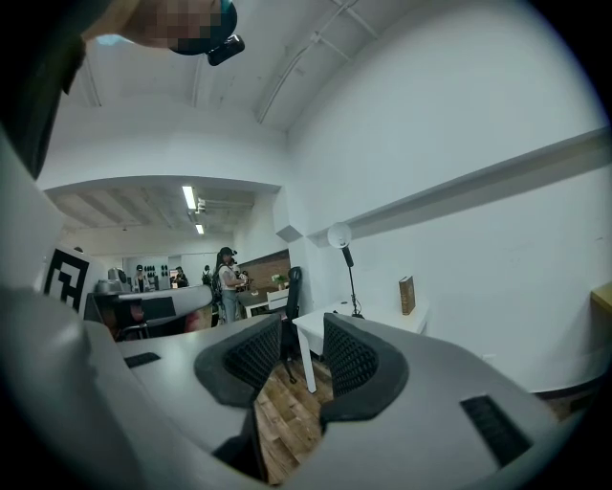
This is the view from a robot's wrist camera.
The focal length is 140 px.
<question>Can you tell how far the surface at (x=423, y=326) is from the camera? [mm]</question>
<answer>633 mm</answer>
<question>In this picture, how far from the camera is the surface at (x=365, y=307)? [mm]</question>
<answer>1071 mm</answer>
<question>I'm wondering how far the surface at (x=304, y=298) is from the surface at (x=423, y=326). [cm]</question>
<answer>118.8 cm</answer>
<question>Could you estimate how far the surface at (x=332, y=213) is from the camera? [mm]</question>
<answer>1243 mm</answer>
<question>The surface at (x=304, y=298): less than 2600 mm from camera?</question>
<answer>yep</answer>
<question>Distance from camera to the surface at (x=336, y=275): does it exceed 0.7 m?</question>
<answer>yep</answer>
